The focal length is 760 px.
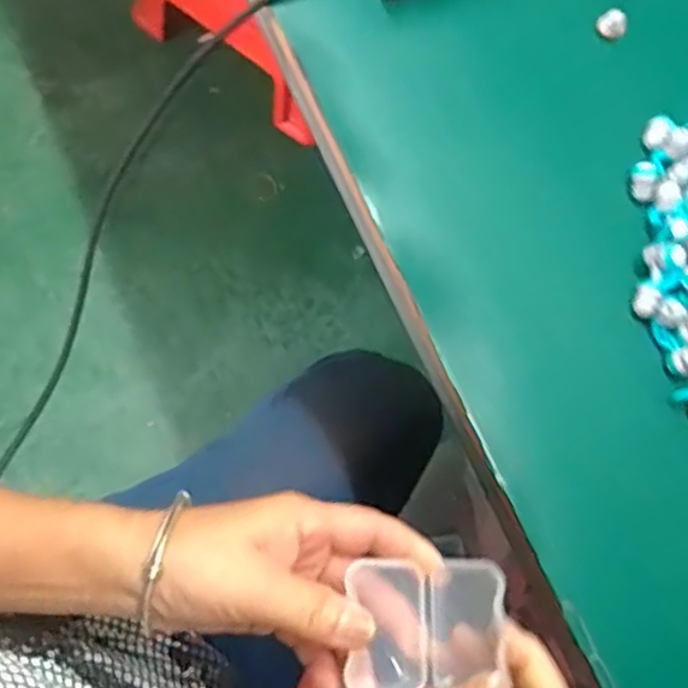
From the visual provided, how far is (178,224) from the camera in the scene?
1.172 meters

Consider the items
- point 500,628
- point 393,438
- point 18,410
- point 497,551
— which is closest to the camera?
point 500,628

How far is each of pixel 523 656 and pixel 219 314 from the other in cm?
87.9

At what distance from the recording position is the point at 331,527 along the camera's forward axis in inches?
13.14

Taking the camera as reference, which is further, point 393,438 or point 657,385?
point 393,438

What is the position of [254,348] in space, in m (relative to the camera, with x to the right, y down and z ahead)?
(-0.134, 0.006, 1.116)

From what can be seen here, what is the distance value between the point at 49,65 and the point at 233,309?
495 millimetres

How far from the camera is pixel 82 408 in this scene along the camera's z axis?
1.060 metres

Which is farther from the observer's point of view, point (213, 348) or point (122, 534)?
point (213, 348)

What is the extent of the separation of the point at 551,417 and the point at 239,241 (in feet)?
2.754

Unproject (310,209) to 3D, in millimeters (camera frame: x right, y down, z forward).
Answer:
(-52, -207, 1168)

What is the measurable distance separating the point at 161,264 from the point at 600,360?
86.6cm

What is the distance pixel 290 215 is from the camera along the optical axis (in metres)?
1.170

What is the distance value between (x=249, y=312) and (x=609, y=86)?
0.750m

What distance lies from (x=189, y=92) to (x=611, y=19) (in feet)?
2.928

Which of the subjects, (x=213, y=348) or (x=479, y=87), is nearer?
(x=479, y=87)

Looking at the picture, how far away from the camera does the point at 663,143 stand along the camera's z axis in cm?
43.0

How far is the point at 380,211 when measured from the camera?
0.402 m

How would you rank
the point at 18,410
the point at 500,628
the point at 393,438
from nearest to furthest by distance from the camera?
1. the point at 500,628
2. the point at 393,438
3. the point at 18,410

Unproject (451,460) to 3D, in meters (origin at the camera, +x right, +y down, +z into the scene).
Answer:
(0.108, 0.118, 0.773)

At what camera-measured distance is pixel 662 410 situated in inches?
15.72

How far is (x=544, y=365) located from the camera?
0.404m

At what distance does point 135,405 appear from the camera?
1075 millimetres
